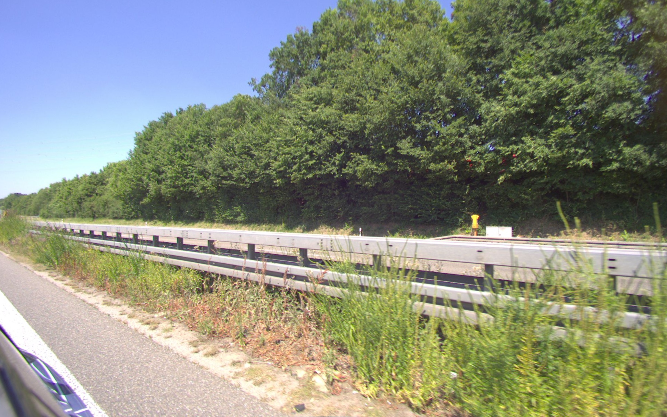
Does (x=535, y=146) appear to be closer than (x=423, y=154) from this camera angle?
Yes

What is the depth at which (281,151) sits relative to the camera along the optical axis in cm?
3437

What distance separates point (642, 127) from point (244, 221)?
36.7 metres

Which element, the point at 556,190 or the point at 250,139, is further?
the point at 250,139

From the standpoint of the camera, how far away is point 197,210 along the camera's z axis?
51.4 m

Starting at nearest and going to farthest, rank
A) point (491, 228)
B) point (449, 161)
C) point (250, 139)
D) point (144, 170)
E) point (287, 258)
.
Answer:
point (287, 258), point (491, 228), point (449, 161), point (250, 139), point (144, 170)

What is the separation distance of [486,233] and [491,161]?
15.5 feet

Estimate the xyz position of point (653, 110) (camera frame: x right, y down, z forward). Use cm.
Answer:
(1692, -489, 1805)

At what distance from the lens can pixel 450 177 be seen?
23.5 meters

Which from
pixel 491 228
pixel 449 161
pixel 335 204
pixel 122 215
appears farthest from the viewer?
pixel 122 215

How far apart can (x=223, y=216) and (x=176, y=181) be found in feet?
34.1

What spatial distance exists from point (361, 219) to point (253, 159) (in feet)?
45.1

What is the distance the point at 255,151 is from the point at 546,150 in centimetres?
2688

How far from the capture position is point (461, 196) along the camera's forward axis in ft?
94.3

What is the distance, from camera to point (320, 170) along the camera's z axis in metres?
32.1

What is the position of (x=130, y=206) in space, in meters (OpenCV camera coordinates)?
(-38.68, -0.05, 67.72)

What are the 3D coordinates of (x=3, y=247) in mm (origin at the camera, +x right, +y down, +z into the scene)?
(-15641, 1865, 16705)

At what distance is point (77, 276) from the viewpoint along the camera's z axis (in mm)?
8461

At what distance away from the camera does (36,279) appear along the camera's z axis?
26.4 feet

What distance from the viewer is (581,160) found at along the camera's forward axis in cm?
2026

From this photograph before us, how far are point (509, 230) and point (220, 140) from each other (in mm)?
35247

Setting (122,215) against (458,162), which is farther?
(122,215)

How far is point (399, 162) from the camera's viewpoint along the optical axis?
2569cm
